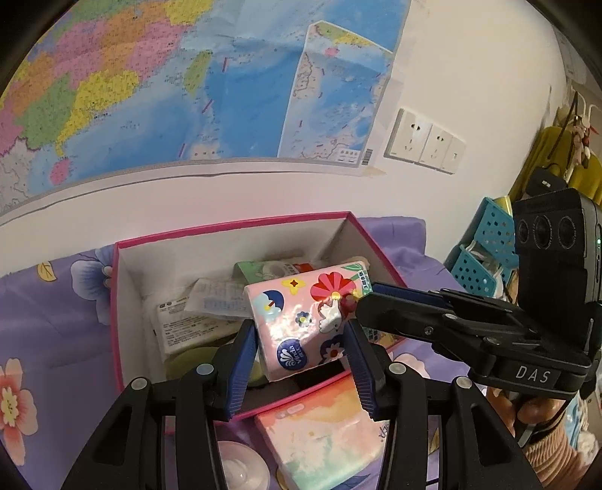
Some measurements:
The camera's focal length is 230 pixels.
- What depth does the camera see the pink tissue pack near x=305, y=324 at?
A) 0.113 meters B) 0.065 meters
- A
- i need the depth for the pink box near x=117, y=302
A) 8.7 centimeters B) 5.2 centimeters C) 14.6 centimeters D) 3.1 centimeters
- C
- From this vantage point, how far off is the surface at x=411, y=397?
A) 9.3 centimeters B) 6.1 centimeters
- B
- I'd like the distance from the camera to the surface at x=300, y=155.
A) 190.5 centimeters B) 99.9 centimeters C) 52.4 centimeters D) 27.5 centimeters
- D
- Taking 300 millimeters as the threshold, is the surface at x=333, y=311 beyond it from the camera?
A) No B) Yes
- A
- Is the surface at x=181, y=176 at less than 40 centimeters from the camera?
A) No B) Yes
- B
